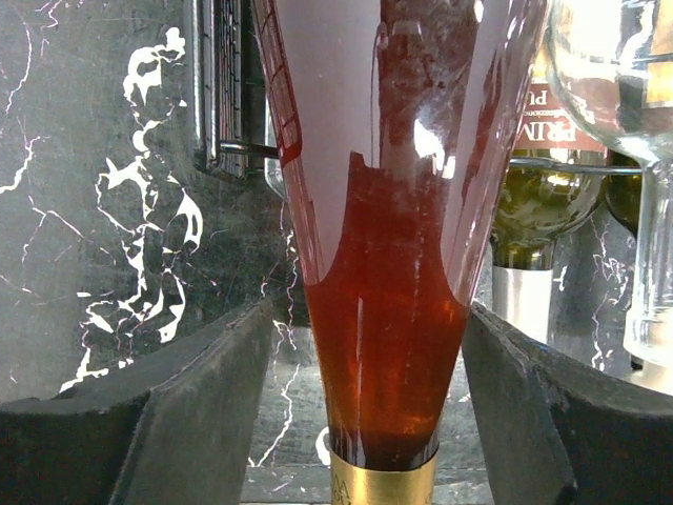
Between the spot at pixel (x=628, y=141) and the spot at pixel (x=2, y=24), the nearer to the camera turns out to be the spot at pixel (x=628, y=141).
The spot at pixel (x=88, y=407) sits 6.5 cm from the camera.
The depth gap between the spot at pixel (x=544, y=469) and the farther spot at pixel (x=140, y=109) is 15.7 cm.
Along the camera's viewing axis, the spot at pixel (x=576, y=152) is 18.5 cm out.
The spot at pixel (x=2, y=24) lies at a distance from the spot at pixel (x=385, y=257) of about 22.6 cm.
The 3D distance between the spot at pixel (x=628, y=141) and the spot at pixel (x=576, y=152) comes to 7.5 cm.
